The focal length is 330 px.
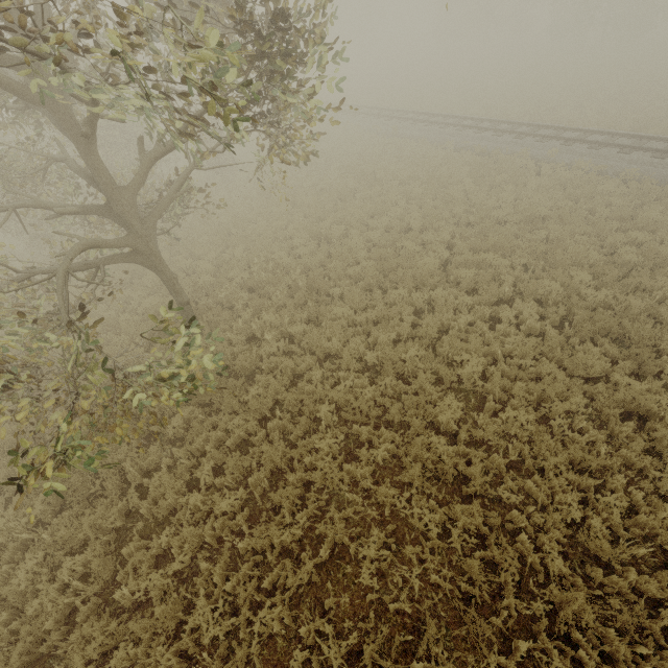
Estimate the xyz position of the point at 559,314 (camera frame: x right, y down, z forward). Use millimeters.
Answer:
(5825, -498, 8609)

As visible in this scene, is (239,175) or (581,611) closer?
(581,611)

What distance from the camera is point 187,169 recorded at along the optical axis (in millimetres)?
8250

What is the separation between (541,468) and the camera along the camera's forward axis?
630cm

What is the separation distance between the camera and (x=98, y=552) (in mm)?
5594

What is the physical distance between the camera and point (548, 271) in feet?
31.3

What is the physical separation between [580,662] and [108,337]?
1254cm

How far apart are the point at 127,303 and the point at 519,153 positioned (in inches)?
720

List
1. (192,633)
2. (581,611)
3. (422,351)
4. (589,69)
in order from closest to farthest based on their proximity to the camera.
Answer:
(581,611)
(192,633)
(422,351)
(589,69)

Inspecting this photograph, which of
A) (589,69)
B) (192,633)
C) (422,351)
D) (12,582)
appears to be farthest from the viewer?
(589,69)

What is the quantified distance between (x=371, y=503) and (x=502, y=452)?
2.79m

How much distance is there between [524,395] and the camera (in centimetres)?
696

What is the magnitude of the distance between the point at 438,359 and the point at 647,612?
17.1 ft

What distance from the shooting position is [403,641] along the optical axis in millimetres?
4828

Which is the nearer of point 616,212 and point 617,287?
point 617,287

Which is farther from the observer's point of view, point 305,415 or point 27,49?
point 305,415

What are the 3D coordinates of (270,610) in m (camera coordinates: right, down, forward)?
(-1.00, 4.36, 5.27)

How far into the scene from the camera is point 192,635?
4.96 metres

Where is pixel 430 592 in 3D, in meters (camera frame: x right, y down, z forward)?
(1.50, 4.01, 5.19)

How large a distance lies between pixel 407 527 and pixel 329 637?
2.03 m

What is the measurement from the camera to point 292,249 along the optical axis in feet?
44.1

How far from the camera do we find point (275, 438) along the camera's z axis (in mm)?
6902
